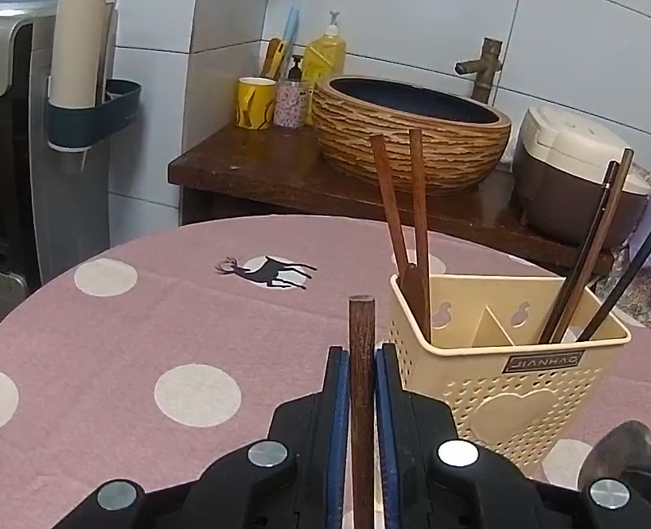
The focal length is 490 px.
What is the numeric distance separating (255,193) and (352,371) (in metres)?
0.706

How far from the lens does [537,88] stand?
1.059m

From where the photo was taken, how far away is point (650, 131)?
41.01 inches

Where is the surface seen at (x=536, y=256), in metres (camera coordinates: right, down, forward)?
(0.350, -0.010, 0.759)

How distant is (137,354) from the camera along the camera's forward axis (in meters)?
0.403

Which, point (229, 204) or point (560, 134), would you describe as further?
point (229, 204)

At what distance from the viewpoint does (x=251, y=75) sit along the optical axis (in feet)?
3.648

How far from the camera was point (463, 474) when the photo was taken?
0.074 meters

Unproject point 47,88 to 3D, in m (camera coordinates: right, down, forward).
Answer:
(-0.431, -0.259, 0.623)

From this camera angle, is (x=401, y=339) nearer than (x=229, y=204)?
Yes

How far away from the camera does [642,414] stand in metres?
0.408

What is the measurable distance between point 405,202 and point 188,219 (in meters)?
0.424

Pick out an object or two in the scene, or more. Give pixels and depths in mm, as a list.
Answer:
- brown chopstick (362, 466): 121 mm

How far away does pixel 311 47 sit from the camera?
104.3 centimetres

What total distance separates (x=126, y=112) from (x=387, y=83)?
57.3 cm

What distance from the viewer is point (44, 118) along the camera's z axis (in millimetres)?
643

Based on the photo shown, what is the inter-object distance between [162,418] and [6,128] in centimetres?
51.8
